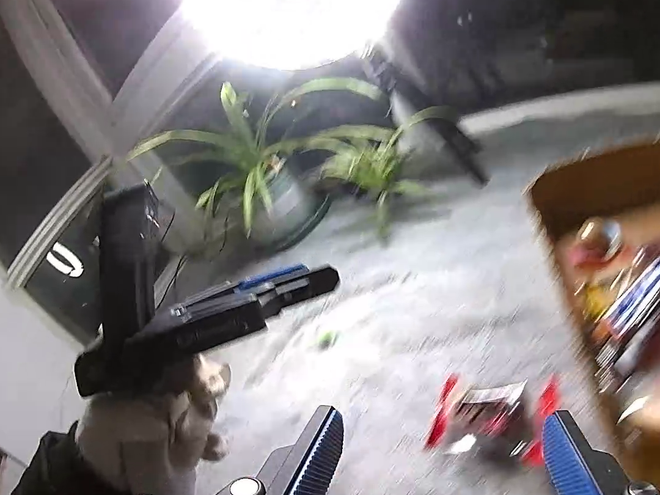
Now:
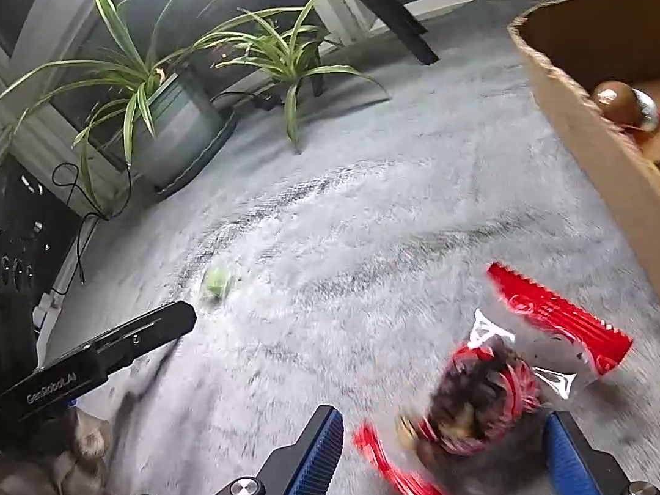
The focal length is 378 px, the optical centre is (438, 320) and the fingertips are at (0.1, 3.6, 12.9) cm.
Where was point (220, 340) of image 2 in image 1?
[327, 373]
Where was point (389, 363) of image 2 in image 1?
[441, 394]
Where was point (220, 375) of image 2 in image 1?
[327, 394]
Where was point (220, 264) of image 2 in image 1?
[329, 323]
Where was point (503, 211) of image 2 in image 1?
[516, 307]
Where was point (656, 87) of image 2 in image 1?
[630, 216]
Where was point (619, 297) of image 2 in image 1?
[570, 362]
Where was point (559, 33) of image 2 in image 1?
[559, 189]
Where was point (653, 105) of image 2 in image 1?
[619, 235]
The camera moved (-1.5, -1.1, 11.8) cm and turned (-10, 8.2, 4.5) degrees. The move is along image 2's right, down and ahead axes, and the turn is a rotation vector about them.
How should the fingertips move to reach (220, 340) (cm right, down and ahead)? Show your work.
In image 1: (327, 373)
Lens distortion: too large to triangulate
Estimated depth ≈ 19.8 cm
Right of the camera ≈ -13.0 cm
Down from the camera ≈ 1.2 cm
From the fingertips = (right, down, depth) - fingertips = (-13.0, 1.2, 19.8) - (0.1, 3.6, 12.9) = (-13.1, -2.4, 6.9) cm
Is that point where the fingertips would close? no
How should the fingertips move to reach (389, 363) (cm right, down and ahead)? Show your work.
In image 1: (441, 394)
Lens distortion: too large to triangulate
Estimated depth ≈ 15.2 cm
Right of the camera = (x - centre x) × depth / focal length = (389 - 438) × 15.2 / 378 = -2.0 cm
Down from the camera = (y - centre y) × depth / focal length = (363 - 320) × 15.2 / 378 = 1.7 cm
From the fingertips = (right, down, depth) - fingertips = (-2.0, 1.7, 15.2) - (0.1, 3.6, 12.9) = (-2.1, -1.9, 2.3) cm
Is that point where the fingertips would close? no
